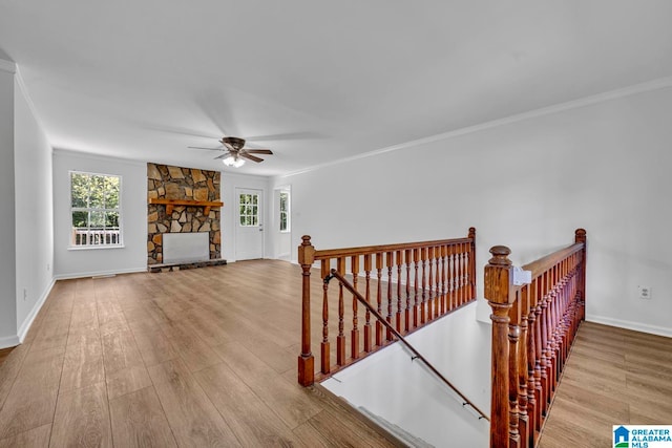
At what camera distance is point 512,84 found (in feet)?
8.76

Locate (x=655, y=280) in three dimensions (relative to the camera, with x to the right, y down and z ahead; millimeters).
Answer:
(3021, 536, 2668)

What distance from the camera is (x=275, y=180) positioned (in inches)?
305

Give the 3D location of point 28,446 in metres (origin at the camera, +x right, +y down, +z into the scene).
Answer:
(-1.50, 1.09, 1.38)

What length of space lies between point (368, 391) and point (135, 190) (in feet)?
20.0

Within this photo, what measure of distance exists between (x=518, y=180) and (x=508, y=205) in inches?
12.1

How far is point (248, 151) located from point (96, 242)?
4.00 meters

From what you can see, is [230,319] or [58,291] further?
[58,291]

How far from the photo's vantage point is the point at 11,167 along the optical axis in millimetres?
2396

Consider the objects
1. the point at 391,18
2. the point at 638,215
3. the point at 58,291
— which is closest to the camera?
the point at 391,18

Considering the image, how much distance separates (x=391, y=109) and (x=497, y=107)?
119cm

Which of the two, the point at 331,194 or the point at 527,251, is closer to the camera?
the point at 527,251

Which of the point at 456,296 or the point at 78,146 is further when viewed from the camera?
the point at 78,146

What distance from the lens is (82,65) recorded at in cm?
236

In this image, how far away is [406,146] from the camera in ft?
15.2

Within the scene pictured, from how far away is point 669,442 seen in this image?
1473 mm

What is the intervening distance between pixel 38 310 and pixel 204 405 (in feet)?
10.5

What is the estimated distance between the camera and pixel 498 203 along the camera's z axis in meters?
3.62

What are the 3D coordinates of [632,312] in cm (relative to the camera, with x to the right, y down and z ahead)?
(294, 87, 279)

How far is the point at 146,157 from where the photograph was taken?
18.3ft

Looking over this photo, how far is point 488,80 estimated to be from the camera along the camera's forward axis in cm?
259

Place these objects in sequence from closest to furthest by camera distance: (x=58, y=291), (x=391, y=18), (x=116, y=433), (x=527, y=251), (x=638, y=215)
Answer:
(x=116, y=433)
(x=391, y=18)
(x=638, y=215)
(x=527, y=251)
(x=58, y=291)

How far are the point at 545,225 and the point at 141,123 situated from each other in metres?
5.14
